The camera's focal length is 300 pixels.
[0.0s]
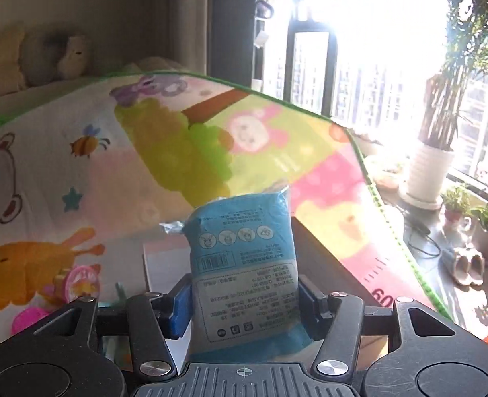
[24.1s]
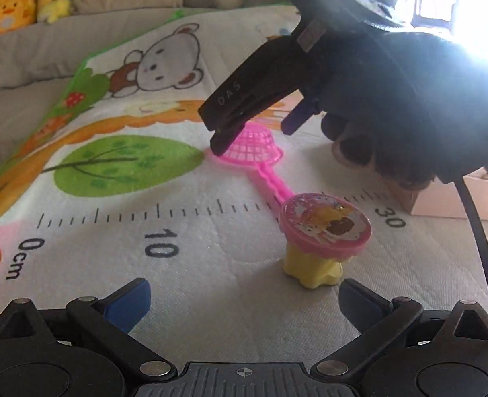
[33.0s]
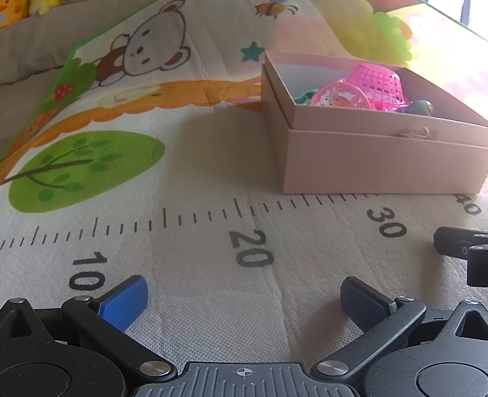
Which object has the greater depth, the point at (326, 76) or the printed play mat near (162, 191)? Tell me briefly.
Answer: the point at (326, 76)
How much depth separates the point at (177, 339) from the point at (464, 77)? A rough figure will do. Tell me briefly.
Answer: My estimate is 26 centimeters.
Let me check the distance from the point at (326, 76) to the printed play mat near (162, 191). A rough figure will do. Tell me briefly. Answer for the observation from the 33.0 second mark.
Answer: Straight line: 24 centimeters.
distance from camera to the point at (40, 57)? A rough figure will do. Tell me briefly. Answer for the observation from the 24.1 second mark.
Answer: I'd say 97 centimeters.
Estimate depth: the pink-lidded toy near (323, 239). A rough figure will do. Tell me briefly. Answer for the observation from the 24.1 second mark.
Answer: I'd estimate 15 centimeters.
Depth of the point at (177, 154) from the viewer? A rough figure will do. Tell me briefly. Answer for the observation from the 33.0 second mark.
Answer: The depth is 26 centimeters.
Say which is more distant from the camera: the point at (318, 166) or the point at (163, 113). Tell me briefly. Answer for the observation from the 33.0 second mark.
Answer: The point at (163, 113) is further away.
